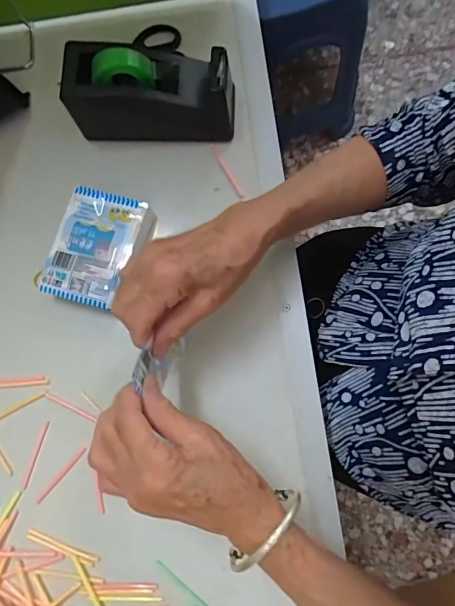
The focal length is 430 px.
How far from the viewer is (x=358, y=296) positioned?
17.42 inches

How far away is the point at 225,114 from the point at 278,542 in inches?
13.60

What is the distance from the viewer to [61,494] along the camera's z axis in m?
0.383

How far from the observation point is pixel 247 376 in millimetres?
404

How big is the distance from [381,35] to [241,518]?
132.0 cm

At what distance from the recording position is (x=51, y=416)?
0.395 m

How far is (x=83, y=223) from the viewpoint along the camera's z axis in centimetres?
39.8

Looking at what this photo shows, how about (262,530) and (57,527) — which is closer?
(262,530)

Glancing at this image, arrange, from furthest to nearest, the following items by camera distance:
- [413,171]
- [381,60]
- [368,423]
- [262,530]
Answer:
[381,60] → [368,423] → [413,171] → [262,530]

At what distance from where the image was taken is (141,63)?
35.7cm

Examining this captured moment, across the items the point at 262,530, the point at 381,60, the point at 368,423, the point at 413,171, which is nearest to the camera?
the point at 262,530

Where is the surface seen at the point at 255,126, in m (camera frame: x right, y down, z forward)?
(0.029, -0.178, 0.431)

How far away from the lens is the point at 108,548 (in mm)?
373

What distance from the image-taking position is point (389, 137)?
1.165 ft

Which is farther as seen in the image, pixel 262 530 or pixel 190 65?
pixel 190 65

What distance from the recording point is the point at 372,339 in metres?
0.402

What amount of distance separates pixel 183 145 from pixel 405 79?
97.8 centimetres

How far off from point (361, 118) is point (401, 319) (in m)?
0.939

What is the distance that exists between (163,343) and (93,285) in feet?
0.357

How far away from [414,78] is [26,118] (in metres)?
1.067

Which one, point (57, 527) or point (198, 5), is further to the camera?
point (198, 5)

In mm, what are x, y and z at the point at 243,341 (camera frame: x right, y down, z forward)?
(15, 37, 409)

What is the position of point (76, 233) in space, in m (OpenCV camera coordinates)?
(-0.139, -0.064, 0.394)
